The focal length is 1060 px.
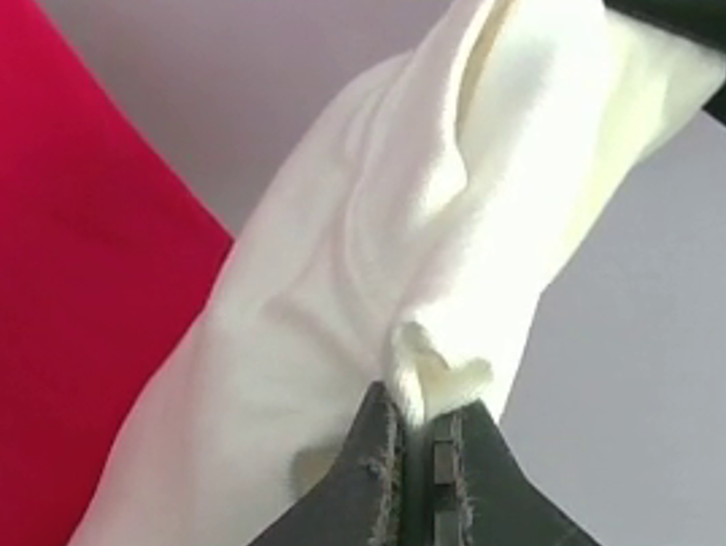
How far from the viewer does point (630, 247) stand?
1.298 feet

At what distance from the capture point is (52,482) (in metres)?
0.30

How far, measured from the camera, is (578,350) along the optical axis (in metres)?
0.42

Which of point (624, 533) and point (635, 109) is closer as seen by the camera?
point (635, 109)

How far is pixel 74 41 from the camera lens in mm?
430

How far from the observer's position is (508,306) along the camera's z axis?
15.5cm

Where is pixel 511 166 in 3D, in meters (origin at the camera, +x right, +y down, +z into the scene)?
(0.025, -0.018, 0.175)

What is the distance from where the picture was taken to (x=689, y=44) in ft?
0.91

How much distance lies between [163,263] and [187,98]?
0.09 meters

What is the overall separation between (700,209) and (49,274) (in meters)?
0.23

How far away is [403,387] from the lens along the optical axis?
0.14 meters

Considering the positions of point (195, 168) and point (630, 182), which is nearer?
point (630, 182)

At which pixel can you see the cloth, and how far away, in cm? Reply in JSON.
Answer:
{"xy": [452, 174], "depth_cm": 17.1}

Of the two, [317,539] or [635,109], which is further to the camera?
[635,109]

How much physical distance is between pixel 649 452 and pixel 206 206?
0.693 ft

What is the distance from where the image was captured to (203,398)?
17.3 cm

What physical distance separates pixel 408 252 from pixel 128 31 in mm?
288

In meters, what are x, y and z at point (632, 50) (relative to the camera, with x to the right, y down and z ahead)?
(0.072, -0.059, 0.278)
